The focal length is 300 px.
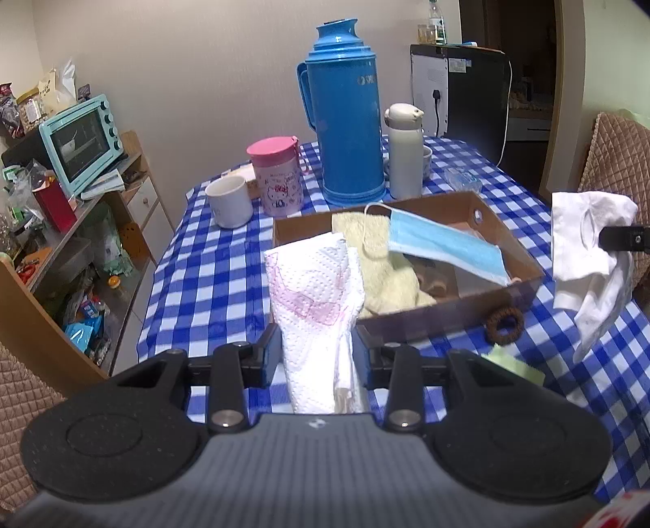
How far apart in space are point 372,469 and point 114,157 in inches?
53.26

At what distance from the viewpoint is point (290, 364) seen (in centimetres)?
15.0

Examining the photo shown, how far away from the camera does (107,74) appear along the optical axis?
86.1 centimetres

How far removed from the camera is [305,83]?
504 mm

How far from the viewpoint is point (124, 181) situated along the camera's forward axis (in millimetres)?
1067

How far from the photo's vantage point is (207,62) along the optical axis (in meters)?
0.952

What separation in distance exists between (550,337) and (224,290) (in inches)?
18.72

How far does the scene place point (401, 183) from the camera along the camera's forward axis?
556mm

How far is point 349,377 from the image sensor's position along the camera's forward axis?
14.2 centimetres

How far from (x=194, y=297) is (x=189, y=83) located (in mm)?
987

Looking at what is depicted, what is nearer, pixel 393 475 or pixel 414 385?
pixel 393 475

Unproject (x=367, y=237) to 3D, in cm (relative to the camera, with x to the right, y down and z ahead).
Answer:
(6.6, -2.5, 38.4)

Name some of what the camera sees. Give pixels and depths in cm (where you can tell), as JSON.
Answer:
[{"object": "table", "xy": [211, 281], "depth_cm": 47.1}, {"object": "green cloth", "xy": [512, 366]}, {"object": "blue face mask", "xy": [443, 243], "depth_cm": 37.8}, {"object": "brown hair tie", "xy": [504, 324]}, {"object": "cardboard box", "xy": [523, 284], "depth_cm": 29.8}, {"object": "folded paper towel", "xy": [314, 300], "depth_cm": 16.6}]

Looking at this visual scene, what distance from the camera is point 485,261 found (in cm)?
36.5

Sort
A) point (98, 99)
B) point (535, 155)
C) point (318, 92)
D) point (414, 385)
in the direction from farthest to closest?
1. point (535, 155)
2. point (98, 99)
3. point (318, 92)
4. point (414, 385)

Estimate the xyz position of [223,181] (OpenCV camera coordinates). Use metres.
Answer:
(-0.187, -0.153, 0.575)

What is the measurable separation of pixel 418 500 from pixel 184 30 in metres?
1.331

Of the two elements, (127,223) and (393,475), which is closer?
(393,475)
